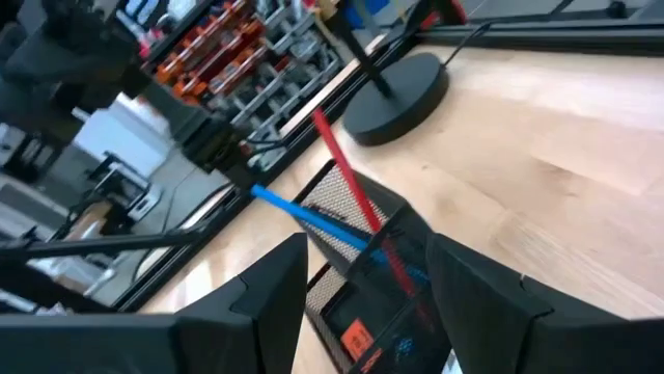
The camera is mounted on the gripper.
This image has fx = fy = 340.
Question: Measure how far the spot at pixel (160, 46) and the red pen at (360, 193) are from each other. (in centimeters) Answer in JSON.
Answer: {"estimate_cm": 206.1}

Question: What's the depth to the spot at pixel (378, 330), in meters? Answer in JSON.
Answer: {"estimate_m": 0.249}

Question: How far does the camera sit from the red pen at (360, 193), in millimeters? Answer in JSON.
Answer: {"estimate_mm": 221}

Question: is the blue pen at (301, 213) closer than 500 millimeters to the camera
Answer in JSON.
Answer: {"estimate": true}

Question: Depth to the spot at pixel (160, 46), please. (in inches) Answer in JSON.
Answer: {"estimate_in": 72.9}

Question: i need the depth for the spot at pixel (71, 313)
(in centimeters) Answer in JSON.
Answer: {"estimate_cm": 54.7}

